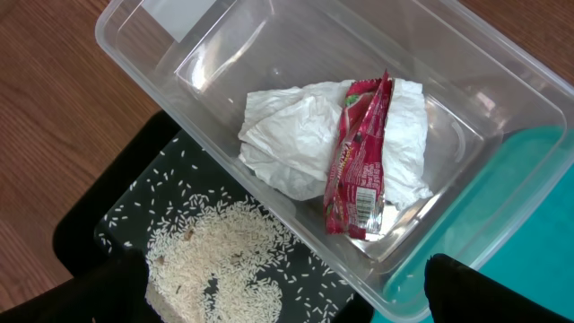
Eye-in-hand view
Judging by eye, the surface at <474, 231> is 26.9 cm from the camera.
Of the surface at <452, 269> and the surface at <530, 211>, the camera is closer to the surface at <452, 269>.
When the surface at <186, 67> and the surface at <508, 246> are compared by camera distance, the farther is the surface at <186, 67>.
In this image, the depth of the surface at <148, 133> is roughly 28.1 cm.
